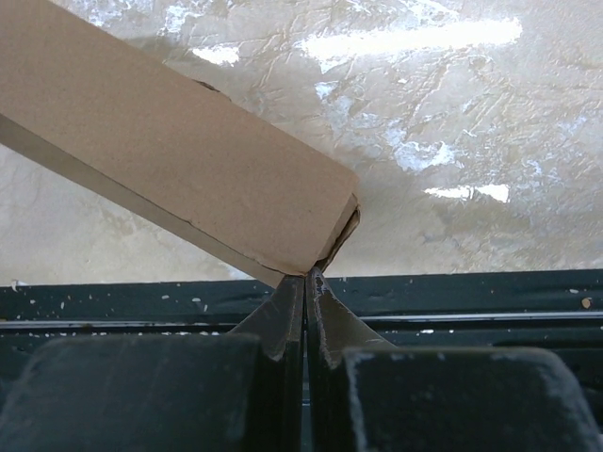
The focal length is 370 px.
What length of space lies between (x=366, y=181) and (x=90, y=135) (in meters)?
0.157

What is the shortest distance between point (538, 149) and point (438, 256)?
0.289 feet

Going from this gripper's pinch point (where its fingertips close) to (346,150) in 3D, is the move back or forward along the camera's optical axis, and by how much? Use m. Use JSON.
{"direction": "forward", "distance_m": 0.083}

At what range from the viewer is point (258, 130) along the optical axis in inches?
5.54

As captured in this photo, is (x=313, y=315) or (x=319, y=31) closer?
(x=313, y=315)

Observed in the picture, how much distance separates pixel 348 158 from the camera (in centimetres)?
23.4

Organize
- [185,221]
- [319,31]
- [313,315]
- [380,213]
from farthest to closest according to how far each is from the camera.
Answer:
[380,213] → [319,31] → [185,221] → [313,315]

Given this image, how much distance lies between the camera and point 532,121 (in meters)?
0.217

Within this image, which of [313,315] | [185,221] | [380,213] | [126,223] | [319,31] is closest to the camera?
[313,315]

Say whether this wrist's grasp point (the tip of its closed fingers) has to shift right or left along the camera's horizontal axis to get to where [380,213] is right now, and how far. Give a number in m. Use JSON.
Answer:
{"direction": "right", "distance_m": 0.048}

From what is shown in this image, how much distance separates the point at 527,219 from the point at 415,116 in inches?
3.86

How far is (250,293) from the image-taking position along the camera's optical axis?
27.1cm

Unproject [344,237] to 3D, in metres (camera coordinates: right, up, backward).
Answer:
(0.014, -0.002, -0.153)

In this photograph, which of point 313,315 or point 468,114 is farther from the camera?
point 468,114

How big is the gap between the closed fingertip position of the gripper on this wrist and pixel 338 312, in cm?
5.3

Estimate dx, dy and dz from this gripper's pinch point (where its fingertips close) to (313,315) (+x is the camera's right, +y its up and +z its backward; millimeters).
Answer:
(2, -3, 55)

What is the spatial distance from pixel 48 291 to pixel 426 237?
28.9 cm

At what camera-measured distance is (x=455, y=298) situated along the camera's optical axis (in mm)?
255

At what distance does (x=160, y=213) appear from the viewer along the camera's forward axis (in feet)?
0.436

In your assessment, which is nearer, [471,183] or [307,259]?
[307,259]

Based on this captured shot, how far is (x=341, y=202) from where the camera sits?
0.465ft

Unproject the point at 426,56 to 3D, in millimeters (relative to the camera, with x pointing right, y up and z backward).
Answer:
(68, 101, -212)

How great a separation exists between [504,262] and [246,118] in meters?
0.195

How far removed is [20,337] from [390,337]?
0.299 meters

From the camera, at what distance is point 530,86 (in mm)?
211

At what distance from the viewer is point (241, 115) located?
0.463 feet

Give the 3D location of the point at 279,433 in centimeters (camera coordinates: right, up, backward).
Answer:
(-0.5, -3.4, -6.2)
